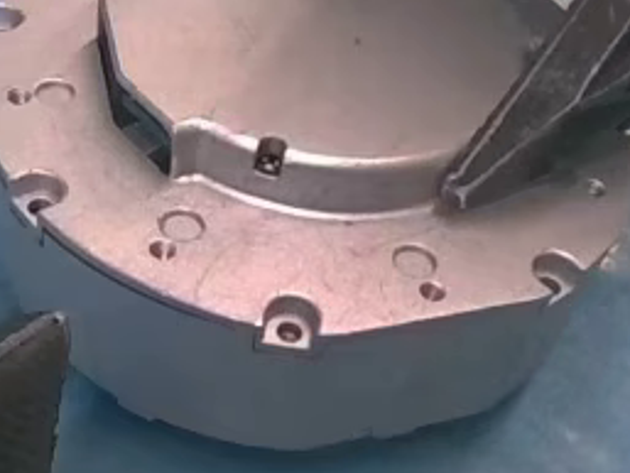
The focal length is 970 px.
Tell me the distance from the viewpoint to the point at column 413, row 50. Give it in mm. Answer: 129
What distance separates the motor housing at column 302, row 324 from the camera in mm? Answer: 107
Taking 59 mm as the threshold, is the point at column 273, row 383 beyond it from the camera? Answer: Yes
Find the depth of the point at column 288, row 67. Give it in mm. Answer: 124
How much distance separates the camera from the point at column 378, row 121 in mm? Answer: 118
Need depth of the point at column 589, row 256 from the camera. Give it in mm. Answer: 115
